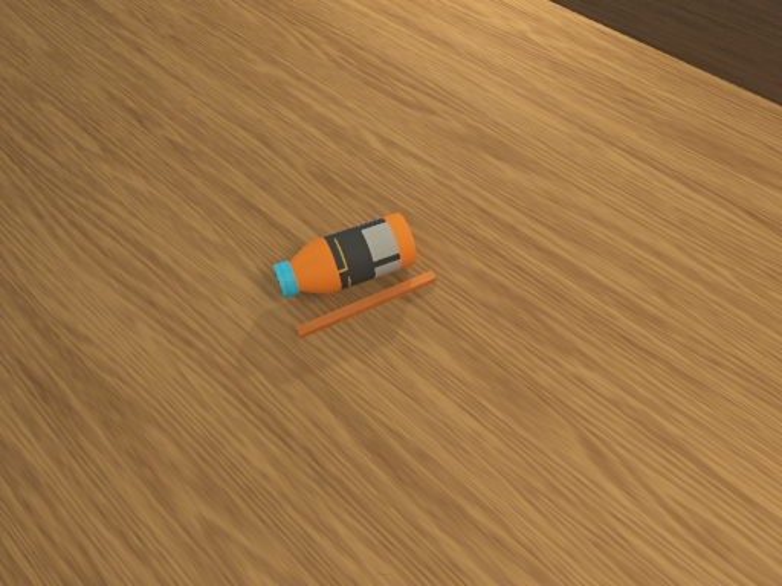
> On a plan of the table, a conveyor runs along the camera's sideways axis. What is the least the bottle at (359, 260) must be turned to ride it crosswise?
Approx. 66°
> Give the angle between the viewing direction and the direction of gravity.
Approx. 32°
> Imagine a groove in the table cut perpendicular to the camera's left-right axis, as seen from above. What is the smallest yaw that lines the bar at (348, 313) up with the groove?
Approx. 63°
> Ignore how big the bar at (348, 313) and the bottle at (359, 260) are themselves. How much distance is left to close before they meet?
Approx. 1.1 cm
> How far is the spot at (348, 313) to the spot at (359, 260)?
Approx. 4.8 cm
